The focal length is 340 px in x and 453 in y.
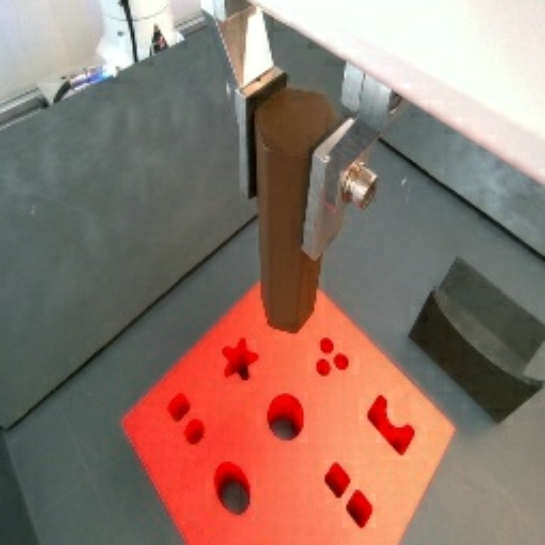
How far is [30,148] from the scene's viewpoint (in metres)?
0.357

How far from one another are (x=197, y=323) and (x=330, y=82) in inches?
15.71

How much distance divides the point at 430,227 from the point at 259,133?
1.537ft

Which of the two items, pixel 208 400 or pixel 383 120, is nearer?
pixel 383 120

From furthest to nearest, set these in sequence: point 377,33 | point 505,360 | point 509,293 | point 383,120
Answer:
point 509,293
point 505,360
point 383,120
point 377,33

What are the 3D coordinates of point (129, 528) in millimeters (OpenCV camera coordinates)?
(-138, 186, 317)

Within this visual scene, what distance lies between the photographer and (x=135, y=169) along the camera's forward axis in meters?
0.415

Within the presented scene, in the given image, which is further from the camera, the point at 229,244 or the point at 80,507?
the point at 229,244

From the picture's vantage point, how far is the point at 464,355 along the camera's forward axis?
0.375 m

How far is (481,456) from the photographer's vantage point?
0.363 meters

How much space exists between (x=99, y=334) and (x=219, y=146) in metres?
0.244

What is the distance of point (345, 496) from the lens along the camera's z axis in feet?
0.961

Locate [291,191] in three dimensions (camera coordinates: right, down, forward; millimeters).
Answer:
(7, -24, 131)

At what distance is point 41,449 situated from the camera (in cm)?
34.9

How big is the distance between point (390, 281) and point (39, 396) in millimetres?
448

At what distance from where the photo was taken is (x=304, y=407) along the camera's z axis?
0.330 metres

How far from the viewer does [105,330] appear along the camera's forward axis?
401 mm

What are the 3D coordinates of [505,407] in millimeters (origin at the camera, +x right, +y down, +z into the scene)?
(253, 110, 363)

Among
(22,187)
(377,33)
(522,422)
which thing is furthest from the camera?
(522,422)

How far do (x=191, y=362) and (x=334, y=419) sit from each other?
0.152 m

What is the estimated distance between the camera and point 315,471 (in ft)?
0.993

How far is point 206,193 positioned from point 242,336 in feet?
0.584

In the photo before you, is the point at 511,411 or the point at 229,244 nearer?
the point at 511,411
